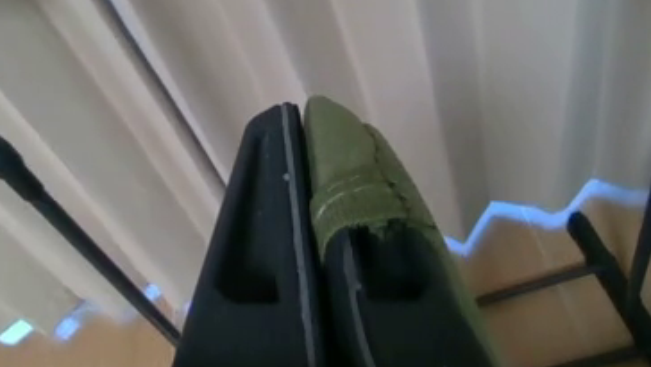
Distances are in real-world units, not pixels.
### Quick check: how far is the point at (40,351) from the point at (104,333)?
18.0 centimetres

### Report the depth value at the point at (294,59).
83.2 centimetres

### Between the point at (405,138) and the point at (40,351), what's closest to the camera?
The point at (405,138)

